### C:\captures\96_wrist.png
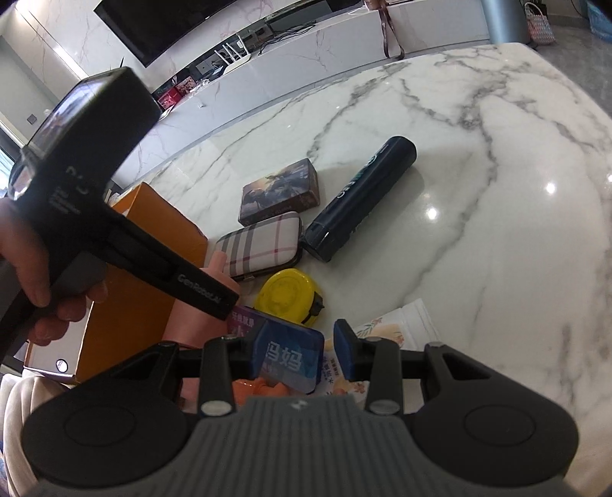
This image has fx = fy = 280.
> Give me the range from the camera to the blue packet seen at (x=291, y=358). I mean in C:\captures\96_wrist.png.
17.7 cm.
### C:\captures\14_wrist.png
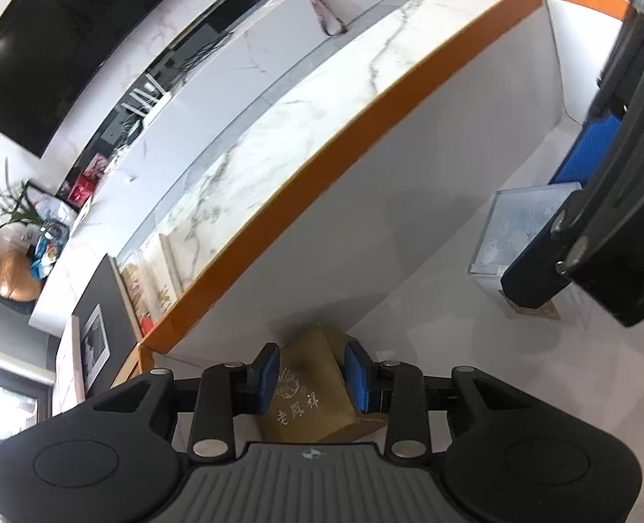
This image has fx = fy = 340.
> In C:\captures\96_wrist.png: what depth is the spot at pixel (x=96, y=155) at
9.8 cm.
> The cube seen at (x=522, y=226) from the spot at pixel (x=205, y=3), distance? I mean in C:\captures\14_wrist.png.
182.8 cm.
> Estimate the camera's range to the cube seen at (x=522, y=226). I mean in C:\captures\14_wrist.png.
11.4 cm.
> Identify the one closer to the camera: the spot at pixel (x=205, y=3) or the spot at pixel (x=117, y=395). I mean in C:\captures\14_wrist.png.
The spot at pixel (x=117, y=395).
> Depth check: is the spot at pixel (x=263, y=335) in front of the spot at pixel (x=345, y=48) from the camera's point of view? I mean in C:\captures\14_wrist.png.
Yes.
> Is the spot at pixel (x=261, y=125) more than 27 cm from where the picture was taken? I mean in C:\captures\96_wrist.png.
Yes.
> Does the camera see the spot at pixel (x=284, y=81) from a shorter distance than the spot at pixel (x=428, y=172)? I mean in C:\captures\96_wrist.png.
No.
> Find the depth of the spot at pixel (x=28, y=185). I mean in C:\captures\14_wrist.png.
132.5 cm.
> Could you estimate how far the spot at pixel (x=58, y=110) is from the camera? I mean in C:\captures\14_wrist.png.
115.6 cm.
